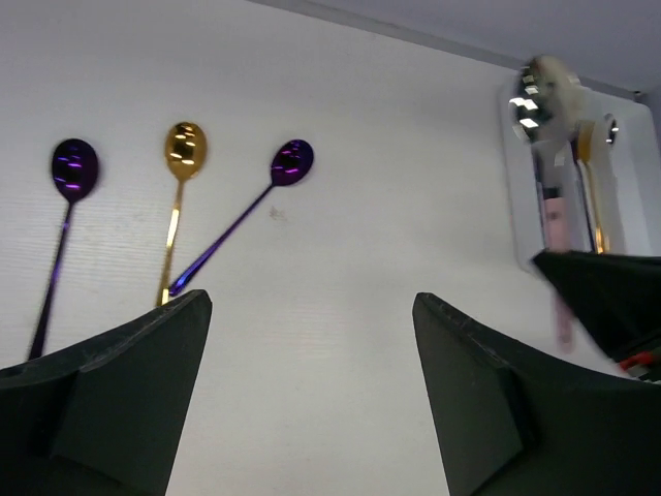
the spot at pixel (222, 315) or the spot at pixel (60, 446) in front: spot at pixel (60, 446)
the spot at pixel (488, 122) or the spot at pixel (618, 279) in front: spot at pixel (618, 279)
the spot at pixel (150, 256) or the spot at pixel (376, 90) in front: spot at pixel (150, 256)
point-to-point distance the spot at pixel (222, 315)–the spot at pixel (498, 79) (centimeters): 50
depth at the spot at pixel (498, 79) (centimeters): 58
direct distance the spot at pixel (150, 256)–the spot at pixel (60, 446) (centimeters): 33
